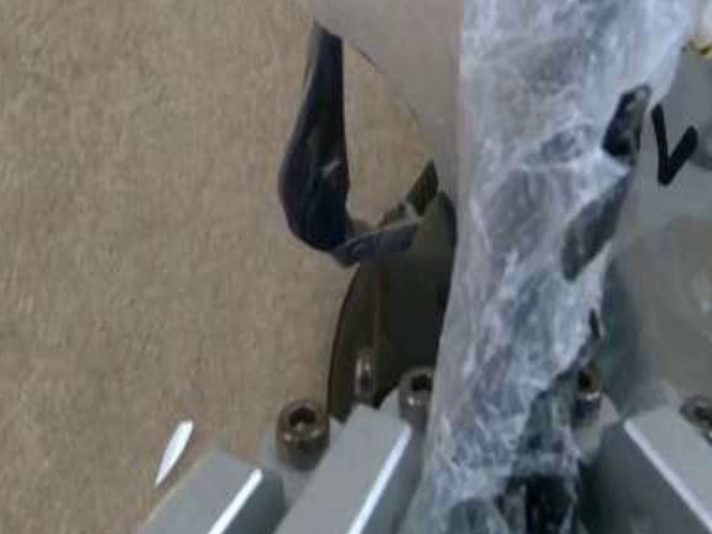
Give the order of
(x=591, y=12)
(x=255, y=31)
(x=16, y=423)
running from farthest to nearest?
(x=255, y=31) > (x=16, y=423) > (x=591, y=12)

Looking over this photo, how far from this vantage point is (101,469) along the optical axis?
322mm

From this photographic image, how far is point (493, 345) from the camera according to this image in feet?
0.28

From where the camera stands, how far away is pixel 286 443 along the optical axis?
0.10m

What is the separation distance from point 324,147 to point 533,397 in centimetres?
8.0

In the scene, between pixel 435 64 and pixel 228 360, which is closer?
pixel 435 64

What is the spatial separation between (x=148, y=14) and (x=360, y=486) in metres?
0.34

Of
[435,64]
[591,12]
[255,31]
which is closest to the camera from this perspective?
[591,12]

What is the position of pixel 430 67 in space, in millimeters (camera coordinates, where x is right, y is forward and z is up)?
(15, 118, 30)

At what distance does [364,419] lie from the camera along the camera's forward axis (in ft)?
0.31

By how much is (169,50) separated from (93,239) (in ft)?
0.31

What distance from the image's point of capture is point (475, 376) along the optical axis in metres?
0.09

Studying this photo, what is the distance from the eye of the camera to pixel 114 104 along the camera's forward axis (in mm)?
354

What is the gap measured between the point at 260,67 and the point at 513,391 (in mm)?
317

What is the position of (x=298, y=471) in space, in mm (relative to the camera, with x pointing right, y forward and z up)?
(-9, 97, -24)

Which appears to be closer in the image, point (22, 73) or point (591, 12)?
point (591, 12)

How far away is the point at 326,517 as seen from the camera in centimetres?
7.8

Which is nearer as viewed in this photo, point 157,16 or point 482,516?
point 482,516

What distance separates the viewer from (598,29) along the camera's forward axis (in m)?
0.08

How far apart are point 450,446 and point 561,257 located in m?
0.03

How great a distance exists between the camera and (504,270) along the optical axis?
0.09 meters

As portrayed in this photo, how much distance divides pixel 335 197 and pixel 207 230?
0.21 m

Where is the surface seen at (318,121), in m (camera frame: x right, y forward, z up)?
(-0.009, 0.148, 0.027)
